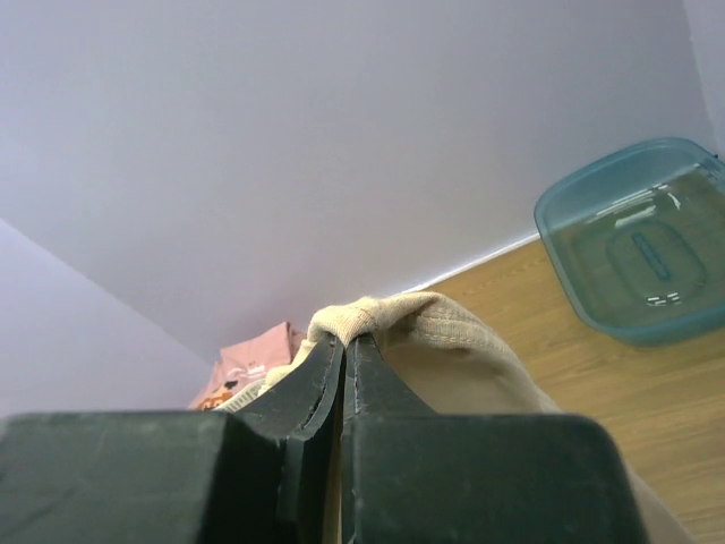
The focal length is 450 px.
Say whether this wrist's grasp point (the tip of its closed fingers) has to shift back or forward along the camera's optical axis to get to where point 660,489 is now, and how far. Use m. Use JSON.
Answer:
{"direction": "forward", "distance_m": 0.319}

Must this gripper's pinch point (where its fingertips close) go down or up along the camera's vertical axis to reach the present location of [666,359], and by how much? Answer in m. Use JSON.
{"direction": "down", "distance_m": 0.086}

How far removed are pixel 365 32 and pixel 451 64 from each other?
0.443 ft

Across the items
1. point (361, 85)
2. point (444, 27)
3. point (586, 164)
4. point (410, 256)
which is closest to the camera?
point (444, 27)

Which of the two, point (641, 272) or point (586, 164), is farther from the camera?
point (586, 164)

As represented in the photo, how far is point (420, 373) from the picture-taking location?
6.48 inches

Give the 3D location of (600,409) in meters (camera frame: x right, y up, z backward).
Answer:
(0.297, -0.169, -0.558)

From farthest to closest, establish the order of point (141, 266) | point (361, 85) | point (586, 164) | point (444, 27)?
point (141, 266), point (586, 164), point (361, 85), point (444, 27)

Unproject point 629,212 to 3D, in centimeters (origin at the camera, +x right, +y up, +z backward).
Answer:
(43.9, 10.4, -73.7)

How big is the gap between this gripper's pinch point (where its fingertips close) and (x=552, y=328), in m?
0.610

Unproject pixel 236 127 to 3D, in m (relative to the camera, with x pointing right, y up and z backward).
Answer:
(-0.216, 0.248, -0.750)

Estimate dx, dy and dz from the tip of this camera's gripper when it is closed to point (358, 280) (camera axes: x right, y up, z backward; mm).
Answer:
(-8, 8, -813)

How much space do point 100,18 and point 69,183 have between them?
0.331 metres

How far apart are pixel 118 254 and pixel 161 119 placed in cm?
35.9

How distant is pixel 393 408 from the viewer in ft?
0.255

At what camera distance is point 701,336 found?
54.6cm

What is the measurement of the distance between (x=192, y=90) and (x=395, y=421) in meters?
0.794

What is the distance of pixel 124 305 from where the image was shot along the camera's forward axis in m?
1.063

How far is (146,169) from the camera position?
32.05 inches

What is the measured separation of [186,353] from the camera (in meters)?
1.161

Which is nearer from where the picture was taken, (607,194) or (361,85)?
(361,85)

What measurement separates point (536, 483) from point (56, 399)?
1058mm

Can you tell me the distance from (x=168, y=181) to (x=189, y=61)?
0.234m

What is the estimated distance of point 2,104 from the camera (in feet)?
2.441

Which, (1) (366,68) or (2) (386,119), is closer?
(1) (366,68)

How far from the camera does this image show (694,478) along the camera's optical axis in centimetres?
45.8

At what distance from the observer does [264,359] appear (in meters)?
0.953
